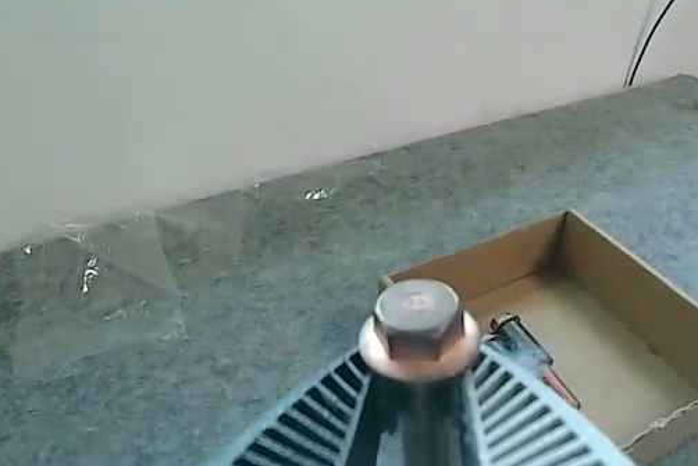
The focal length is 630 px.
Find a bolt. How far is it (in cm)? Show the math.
Location: (420, 319)
Edges: (374, 317), (460, 317)
Size in the image = 460 − 374 = 86 px
Actual size ≈ 1.6 cm
Distance = focal length × actual size ÷ size in the image = 630 × 1.6 ÷ 86 = 11.7 cm
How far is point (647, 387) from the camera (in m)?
0.376
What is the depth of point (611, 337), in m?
0.405
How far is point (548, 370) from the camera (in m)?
0.373
